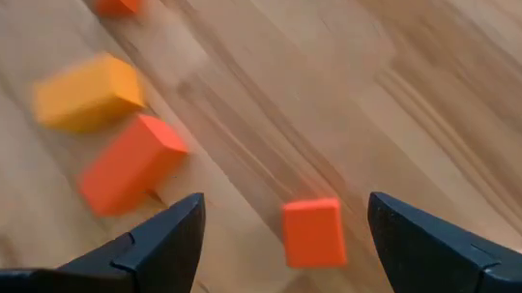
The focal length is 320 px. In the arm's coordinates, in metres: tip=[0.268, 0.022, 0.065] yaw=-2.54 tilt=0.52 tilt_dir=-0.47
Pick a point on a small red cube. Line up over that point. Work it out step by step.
Small red cube: at (313, 232)
Spot straight below the gripper: (314, 195)
Error right in the picture ≈ 0.001 m
Error up in the picture ≈ -0.019 m
Picture right, in the arm's axes = (cos(yaw), sin(yaw)) = (cos(-2.54), sin(-2.54)) = (-0.824, -0.566)
Picture up, in the arm's axes = (-sin(yaw), cos(yaw)) = (0.566, -0.824)
Move = error right × picture right + error up × picture up = 0.001 × (-0.824, -0.566) + (-0.019) × (0.566, -0.824) = (-0.012, 0.015) m
Goal = tip + move = (0.268, 0.022) + (-0.012, 0.015) = (0.256, 0.037) m
Length of the move = √((-0.012)² + 0.015²) = 0.019 m
Lined up already (within 0.02 m)? 0.019 < 0.02, so yes
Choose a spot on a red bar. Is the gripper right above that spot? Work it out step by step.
Red bar: at (130, 163)
Spot straight below the gripper: (314, 195)
Error right in the picture ≈ -0.100 m
Error up in the picture ≈ 0.018 m
Picture right, in the arm's axes = (cos(yaw), sin(yaw)) = (cos(-2.54), sin(-2.54)) = (-0.824, -0.566)
Picture up, in the arm's axes = (-sin(yaw), cos(yaw)) = (0.566, -0.824)
Move = error right × picture right + error up × picture up = -0.100 × (-0.824, -0.566) + 0.018 × (0.566, -0.824) = (0.093, 0.042) m
Goal = tip + move = (0.268, 0.022) + (0.093, 0.042) = (0.361, 0.064) m
Length of the move = √(0.093² + 0.042²) = 0.102 m
Lined up (within 0.02 m)? 0.102 ≥ 0.02, so no
